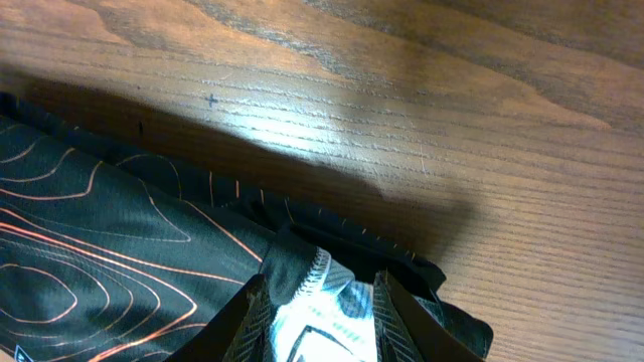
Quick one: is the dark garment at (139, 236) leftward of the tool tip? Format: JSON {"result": true}
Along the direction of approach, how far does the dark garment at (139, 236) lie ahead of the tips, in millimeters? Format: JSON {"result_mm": 37}
